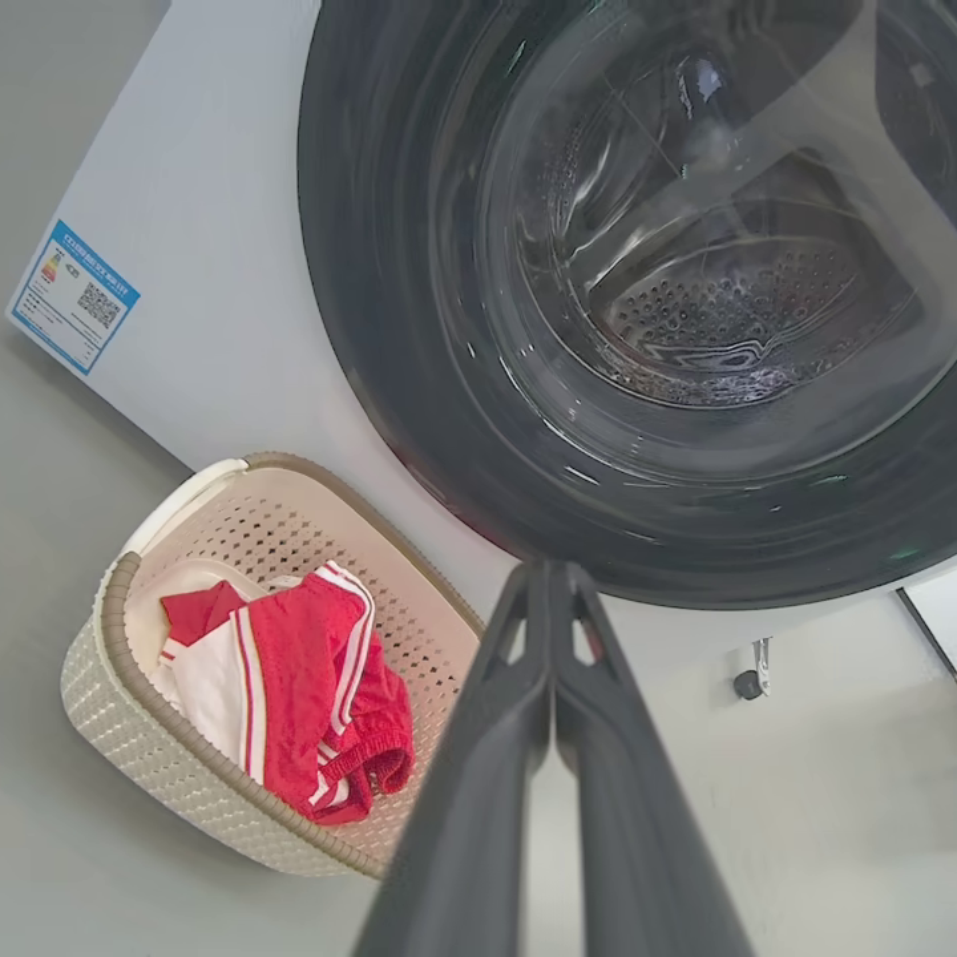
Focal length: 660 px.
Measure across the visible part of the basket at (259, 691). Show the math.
True span ~ 22.6 cm
Endpoints: (194, 823), (357, 496)
Span in the image = sqrt((357 - 194)**2 + (823 - 496)**2) = 365 px
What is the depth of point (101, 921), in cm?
36.3
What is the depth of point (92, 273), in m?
0.427
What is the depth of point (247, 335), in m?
0.433
